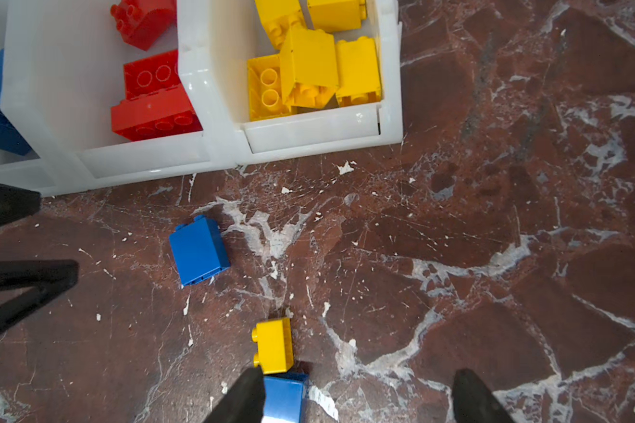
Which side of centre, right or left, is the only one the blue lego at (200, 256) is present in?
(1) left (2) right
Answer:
1
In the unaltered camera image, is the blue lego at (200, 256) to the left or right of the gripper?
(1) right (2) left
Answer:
2
